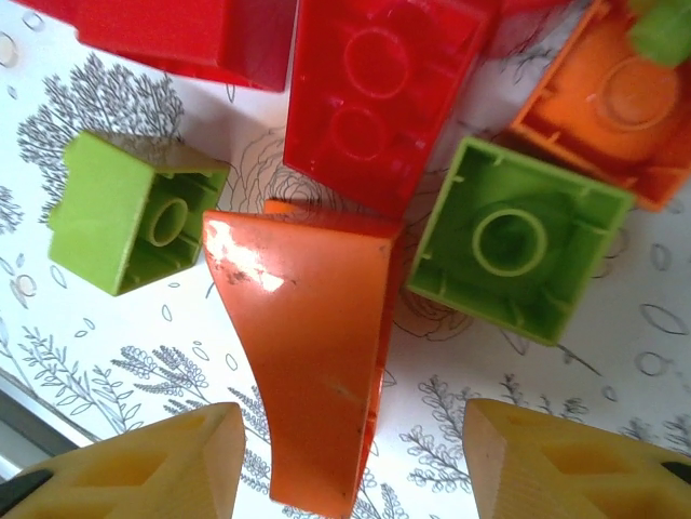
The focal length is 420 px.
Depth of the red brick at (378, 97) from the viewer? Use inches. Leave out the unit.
3.2
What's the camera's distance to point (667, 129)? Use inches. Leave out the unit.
3.1
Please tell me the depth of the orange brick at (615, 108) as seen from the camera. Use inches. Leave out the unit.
3.1
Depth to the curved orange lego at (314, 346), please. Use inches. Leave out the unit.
3.3
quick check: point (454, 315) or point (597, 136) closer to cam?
point (597, 136)
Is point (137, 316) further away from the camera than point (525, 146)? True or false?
true
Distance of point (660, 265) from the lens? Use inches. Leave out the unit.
3.7
